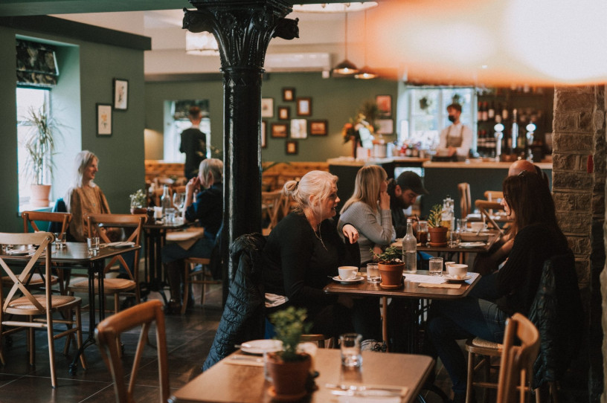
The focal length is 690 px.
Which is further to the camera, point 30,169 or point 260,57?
point 30,169

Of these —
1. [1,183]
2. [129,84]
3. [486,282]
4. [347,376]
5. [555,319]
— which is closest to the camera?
[347,376]

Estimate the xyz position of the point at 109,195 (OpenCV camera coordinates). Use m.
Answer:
(-2.29, -0.07, 8.15)

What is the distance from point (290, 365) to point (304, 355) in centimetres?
7

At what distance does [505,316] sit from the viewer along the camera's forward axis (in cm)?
345

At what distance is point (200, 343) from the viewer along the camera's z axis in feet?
17.0

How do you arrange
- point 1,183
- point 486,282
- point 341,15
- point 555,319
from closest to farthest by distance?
point 555,319
point 486,282
point 1,183
point 341,15

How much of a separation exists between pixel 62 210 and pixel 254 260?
3449mm

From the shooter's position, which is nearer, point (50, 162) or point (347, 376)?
point (347, 376)

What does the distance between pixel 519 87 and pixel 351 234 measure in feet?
33.7

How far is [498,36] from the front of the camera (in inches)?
513

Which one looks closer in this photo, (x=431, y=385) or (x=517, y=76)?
(x=431, y=385)

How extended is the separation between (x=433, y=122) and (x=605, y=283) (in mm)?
12862

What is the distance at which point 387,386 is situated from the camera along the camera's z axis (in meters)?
2.04

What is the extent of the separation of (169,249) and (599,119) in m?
3.85

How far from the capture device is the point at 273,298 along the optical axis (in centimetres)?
361

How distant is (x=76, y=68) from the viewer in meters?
7.67

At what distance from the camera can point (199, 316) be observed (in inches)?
238

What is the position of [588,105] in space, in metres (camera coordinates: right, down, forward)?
(1.76, -0.59, 4.26)

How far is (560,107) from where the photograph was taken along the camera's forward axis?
4.32m

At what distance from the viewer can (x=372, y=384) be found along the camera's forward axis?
2057 mm

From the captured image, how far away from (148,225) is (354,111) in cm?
864

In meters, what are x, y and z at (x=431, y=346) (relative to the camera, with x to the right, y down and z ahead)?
(0.76, 0.86, 4.09)
